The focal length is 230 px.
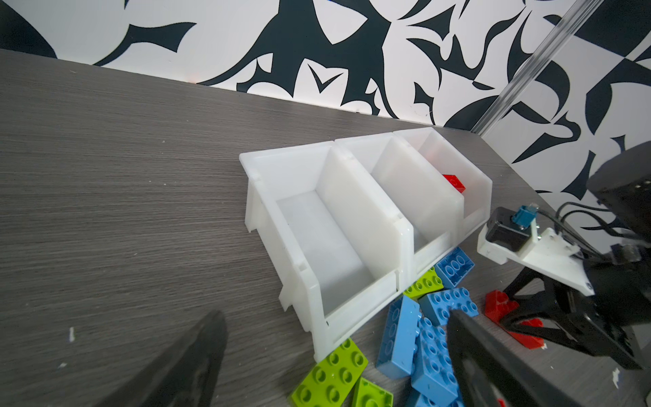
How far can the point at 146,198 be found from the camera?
24.8 cm

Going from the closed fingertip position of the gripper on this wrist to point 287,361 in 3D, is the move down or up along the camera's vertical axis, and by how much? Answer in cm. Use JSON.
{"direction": "down", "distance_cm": 8.5}

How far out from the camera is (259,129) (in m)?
0.392

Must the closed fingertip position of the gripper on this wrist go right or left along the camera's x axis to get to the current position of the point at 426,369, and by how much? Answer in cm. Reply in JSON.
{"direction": "right", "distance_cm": 7.9}

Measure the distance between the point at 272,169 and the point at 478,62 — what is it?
66.7cm

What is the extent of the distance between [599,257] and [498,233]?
89mm

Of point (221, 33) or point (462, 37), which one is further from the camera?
point (462, 37)

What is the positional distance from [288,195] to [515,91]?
31.06 inches

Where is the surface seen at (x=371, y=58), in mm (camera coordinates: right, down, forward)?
(85, -291, 521)

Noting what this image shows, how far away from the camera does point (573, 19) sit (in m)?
0.579

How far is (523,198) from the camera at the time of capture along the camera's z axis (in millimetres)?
565

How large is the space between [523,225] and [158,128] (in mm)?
456

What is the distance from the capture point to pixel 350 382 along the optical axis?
0.184 meters

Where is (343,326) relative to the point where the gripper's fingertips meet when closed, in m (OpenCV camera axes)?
(0.009, 0.056, 0.102)

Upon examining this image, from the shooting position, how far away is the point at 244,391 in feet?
0.578

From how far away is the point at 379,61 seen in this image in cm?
53.4

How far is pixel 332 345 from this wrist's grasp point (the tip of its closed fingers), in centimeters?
11.3

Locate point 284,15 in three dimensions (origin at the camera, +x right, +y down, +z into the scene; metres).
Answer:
(-0.091, -0.307, 0.418)

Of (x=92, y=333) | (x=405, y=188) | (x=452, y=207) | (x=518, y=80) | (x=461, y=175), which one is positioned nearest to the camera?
(x=92, y=333)

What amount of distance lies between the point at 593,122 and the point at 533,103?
0.148m

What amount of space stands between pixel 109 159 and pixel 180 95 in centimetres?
16.2

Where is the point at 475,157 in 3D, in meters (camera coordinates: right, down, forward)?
(0.399, -0.096, 0.642)

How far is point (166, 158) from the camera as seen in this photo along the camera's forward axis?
0.950 feet

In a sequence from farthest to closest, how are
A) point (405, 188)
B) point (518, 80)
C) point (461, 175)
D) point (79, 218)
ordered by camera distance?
point (518, 80)
point (461, 175)
point (405, 188)
point (79, 218)

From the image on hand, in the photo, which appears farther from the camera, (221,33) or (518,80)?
(518,80)

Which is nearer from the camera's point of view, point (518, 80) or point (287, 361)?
point (287, 361)

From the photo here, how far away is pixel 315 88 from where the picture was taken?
52.9 cm
